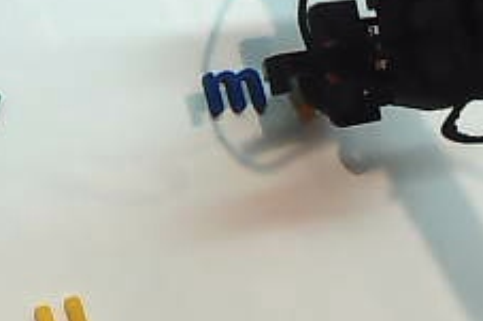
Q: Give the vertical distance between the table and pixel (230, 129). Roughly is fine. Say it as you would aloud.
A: zero centimetres
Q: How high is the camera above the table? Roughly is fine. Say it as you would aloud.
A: forty-five centimetres
